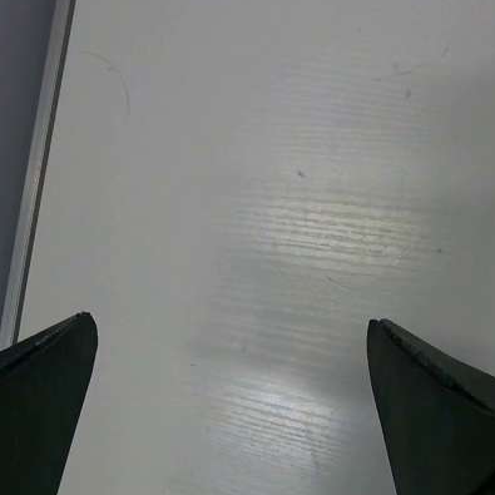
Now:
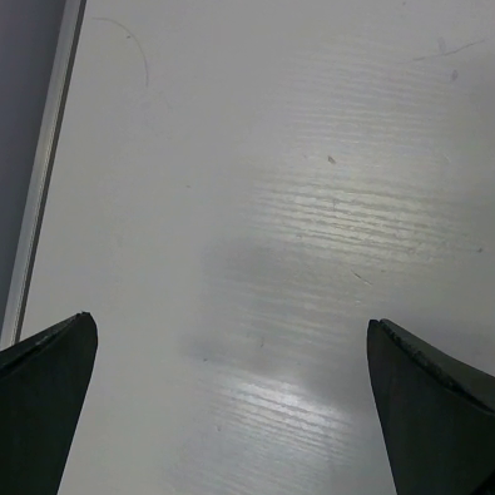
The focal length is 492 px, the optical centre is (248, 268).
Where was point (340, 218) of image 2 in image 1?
[311, 227]
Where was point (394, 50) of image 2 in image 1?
[353, 73]
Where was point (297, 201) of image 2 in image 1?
[271, 213]
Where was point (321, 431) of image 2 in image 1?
[303, 427]
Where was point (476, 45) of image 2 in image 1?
[426, 66]
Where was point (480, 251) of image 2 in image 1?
[440, 251]
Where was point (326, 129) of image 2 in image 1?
[295, 146]
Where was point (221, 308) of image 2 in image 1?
[205, 316]
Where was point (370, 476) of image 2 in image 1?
[350, 466]
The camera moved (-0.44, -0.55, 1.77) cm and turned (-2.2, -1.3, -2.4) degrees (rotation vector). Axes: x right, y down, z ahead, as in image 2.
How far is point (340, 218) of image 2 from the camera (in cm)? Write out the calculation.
Same point in image 1: (311, 227)
Lens distortion: small
Corrected for the turn = (311, 227) rotated by (2.2, 1.3, 2.4) degrees = (325, 211)
Shift in x = 325 - 340 = -15 px
Pixels from centre = 325 - 248 = 77 px
Depth = (focal length × move right - pixels from centre × move ahead) / shift = (492 × (-0.44) - 77 × 1.77) / (-15) = (-216.48 - 136.29) / (-15) = -352.77 / (-15) = 23.5 cm
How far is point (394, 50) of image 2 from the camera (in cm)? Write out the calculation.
Same point in image 1: (353, 73)
Lens distortion: small
Corrected for the turn = (353, 73) rotated by (2.2, 1.3, 2.4) degrees = (375, 55)
Shift in x = 375 - 394 = -19 px
Pixels from centre = 375 - 248 = 127 px
Depth = (focal length × move right - pixels from centre × move ahead) / shift = (492 × (-0.44) - 127 × 1.77) / (-19) = (-216.48 - 224.79) / (-19) = -441.27 / (-19) = 23.2 cm
